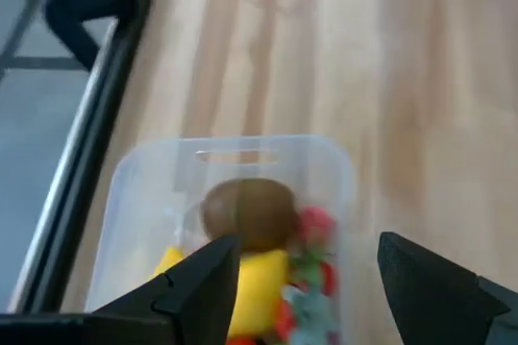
The brown kiwi within 20 centimeters of the fingers' ends? (Y/N) -> Y
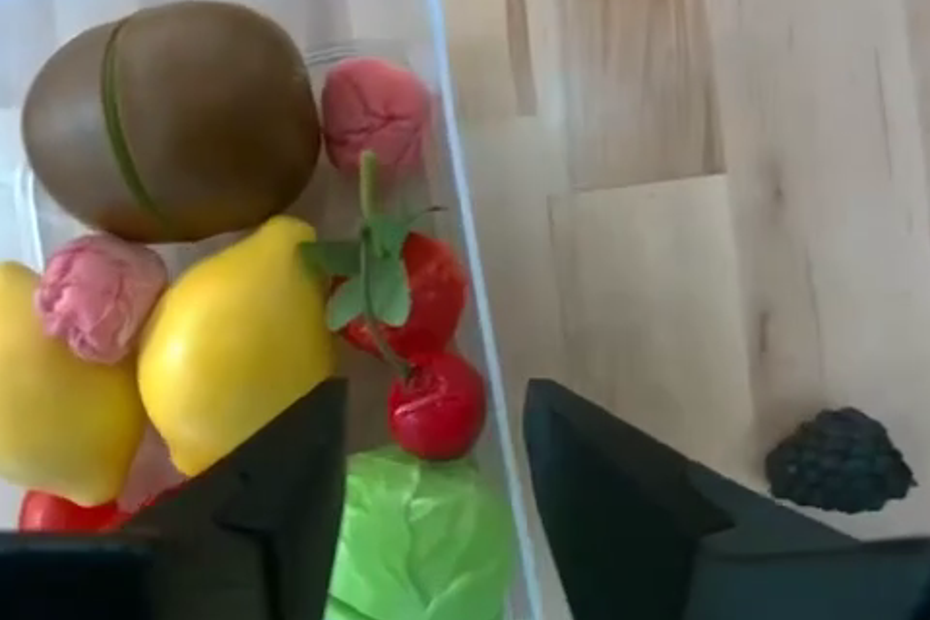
The dark blackberry within 19 centimeters of the fingers' ends? (Y/N) -> Y
